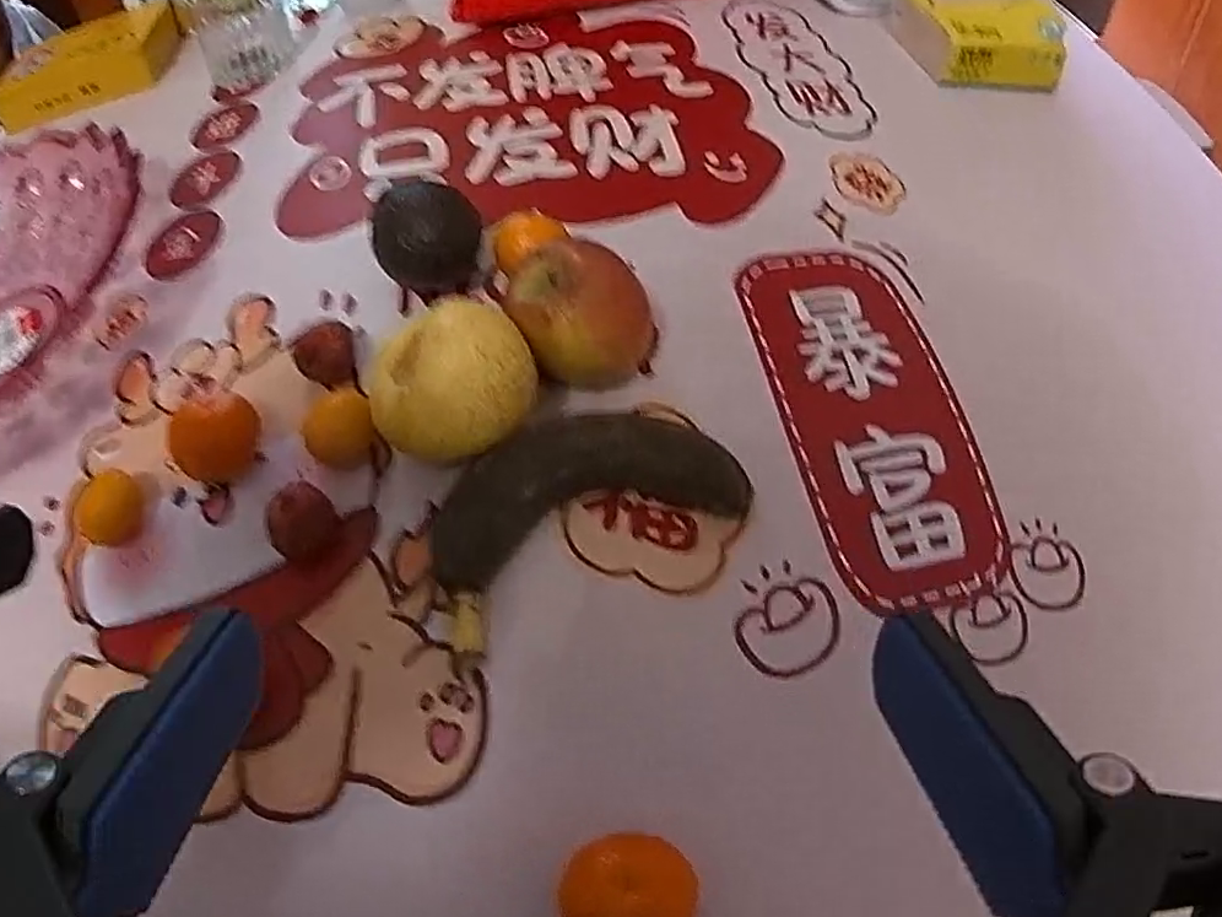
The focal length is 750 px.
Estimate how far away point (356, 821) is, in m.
0.241
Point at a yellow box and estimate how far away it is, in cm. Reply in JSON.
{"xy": [112, 59], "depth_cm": 52.7}
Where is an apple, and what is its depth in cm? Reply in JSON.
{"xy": [576, 302], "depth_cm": 31.5}
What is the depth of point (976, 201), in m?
0.433
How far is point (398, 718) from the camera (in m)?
0.265
